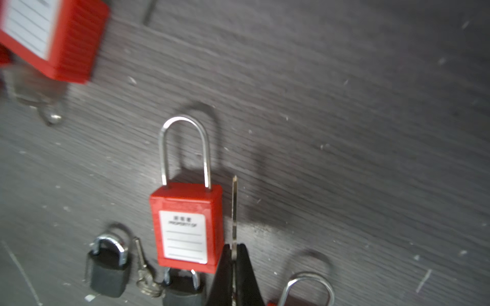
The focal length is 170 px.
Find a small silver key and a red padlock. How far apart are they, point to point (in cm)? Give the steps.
Small silver key: at (150, 288), depth ≈ 13.8 cm
Red padlock: at (186, 205), depth ≈ 9.5 cm
Difference in the image plane ≈ 8.5 cm
Depth difference = 13.8 − 9.5 = 4.3 cm
Straight-line distance = √(difference in the image plane² + depth difference²) = √(8.5² + 4.3²) = 9.5 cm
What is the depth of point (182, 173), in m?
0.11
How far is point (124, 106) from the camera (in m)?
0.11
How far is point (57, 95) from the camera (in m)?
0.12
